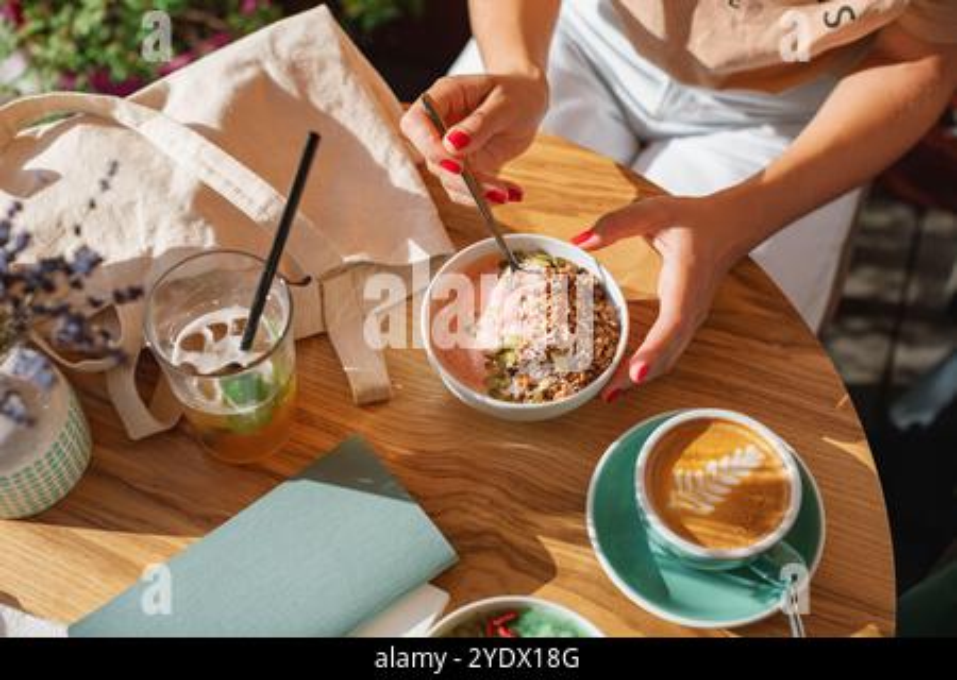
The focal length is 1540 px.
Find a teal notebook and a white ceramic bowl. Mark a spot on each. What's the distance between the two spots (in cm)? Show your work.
Teal notebook: at (294, 562), depth ≈ 92.0 cm
White ceramic bowl: at (511, 406), depth ≈ 95.2 cm
Difference across the image ≈ 15.9 cm
Depth difference = 95.2 - 92.0 = 3.2 cm
Total distance = sqrt(difference across the image^2 + depth difference^2) = sqrt(15.9^2 + 3.2^2) = 16.2 cm
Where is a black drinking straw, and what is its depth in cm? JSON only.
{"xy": [279, 241], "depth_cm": 86.6}
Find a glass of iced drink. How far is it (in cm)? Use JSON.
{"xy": [217, 358], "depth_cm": 94.6}
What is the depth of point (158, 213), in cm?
98.2
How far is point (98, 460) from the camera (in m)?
0.973
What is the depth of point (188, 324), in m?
0.972
